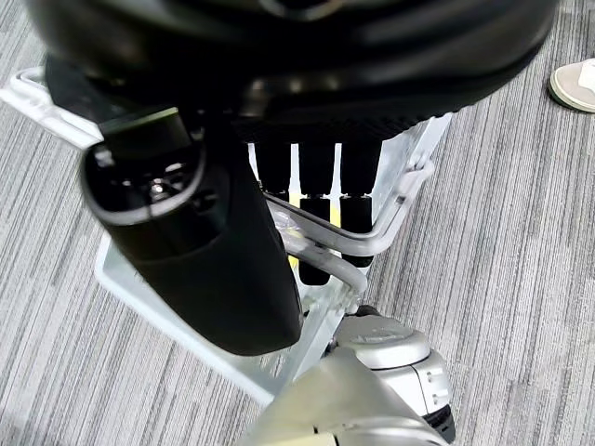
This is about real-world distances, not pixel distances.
How far would I have to move to get from the spot at pixel column 485, row 181 to the spot at pixel column 108, row 310 in a straight line?

37.5 in

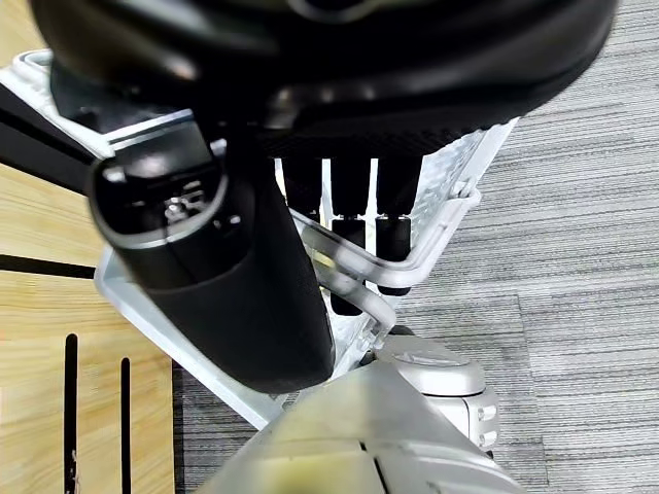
How far would I have to move to get from the spot at pixel column 503, row 336 to the spot at pixel column 467, row 46 in a straight line?

25.1 in

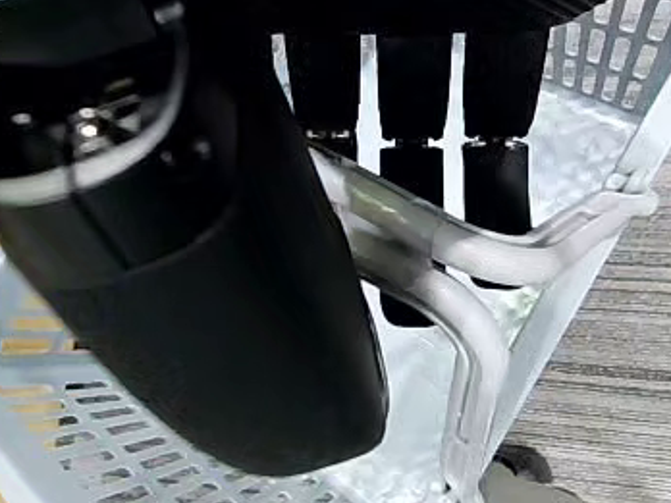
How far would I have to move to get from the spot at pixel column 110, row 309 to the spot at pixel column 203, row 83 in a straight line?

1.0 in

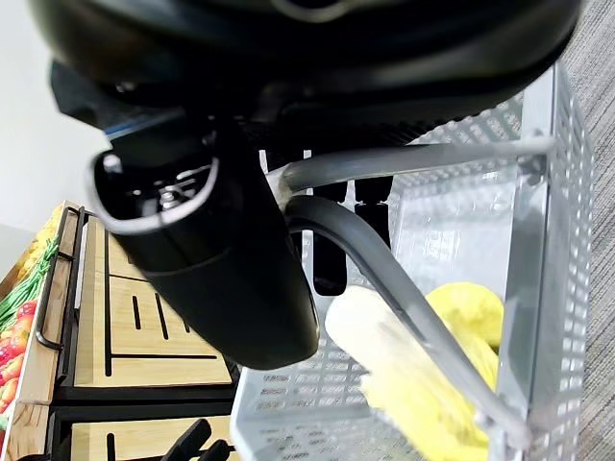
How far would I have to move to get from the spot at pixel column 309, row 353 to the spot at pixel column 270, row 408 in a straight line?

9.9 in

